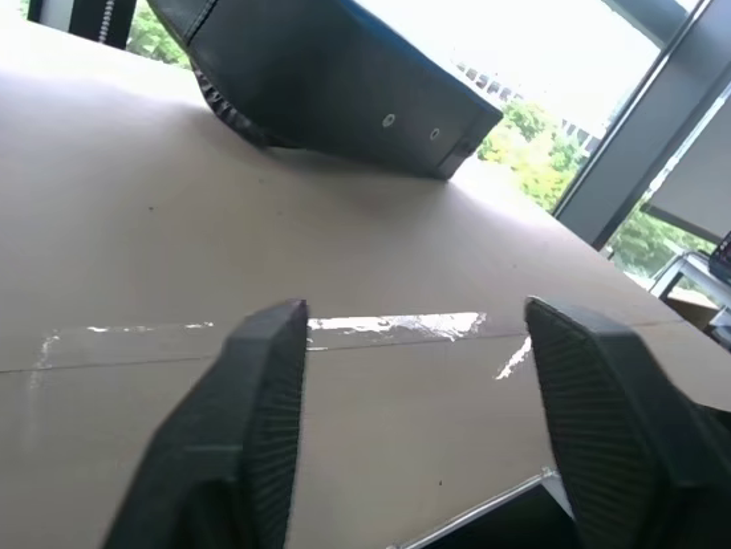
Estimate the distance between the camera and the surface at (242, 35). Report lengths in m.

0.361 m

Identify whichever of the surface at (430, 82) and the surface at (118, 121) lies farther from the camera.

The surface at (430, 82)

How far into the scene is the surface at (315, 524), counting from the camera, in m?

0.151 m

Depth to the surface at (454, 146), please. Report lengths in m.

0.556 m

